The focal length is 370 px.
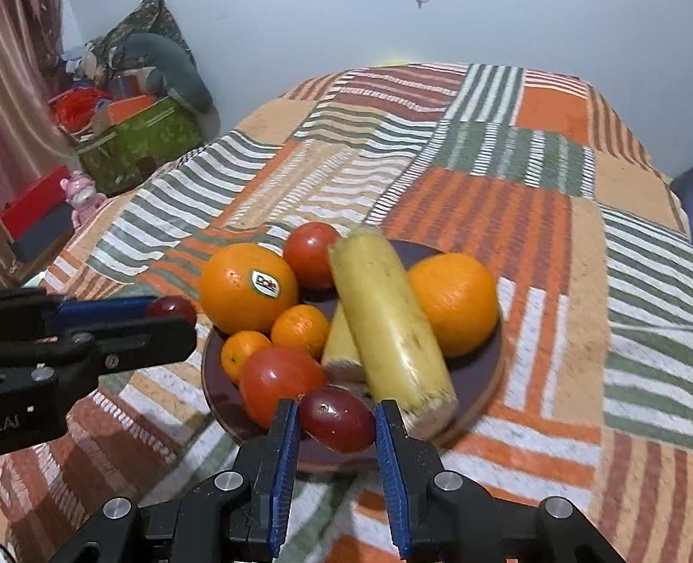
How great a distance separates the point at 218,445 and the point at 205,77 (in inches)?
68.57

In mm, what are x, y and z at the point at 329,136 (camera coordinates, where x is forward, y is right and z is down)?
(496, -23, -207)

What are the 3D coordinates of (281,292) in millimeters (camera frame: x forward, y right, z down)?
(231, -41, 6)

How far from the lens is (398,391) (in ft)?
0.481

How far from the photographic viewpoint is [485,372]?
0.185m

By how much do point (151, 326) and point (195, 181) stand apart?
393mm

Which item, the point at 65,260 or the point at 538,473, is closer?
the point at 538,473

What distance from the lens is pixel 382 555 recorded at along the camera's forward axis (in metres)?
0.132

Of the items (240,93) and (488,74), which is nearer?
(488,74)

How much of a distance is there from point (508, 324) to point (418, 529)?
191 mm

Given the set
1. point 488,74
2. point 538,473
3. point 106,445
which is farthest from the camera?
point 488,74

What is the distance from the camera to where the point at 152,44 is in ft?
3.968

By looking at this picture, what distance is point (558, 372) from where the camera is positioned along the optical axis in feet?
0.649

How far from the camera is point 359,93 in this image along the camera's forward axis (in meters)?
0.541

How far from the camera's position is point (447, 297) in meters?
0.188

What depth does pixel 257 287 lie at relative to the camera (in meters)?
0.221

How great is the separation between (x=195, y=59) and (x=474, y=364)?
178.4 cm

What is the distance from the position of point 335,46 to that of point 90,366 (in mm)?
1470

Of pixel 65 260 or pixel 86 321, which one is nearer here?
pixel 86 321

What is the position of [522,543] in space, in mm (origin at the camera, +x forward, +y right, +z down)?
(56, 38, 53)

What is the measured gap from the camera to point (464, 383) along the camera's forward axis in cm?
18.7

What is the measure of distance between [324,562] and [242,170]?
1.538 feet

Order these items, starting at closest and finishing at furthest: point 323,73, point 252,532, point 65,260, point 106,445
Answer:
point 252,532
point 106,445
point 65,260
point 323,73
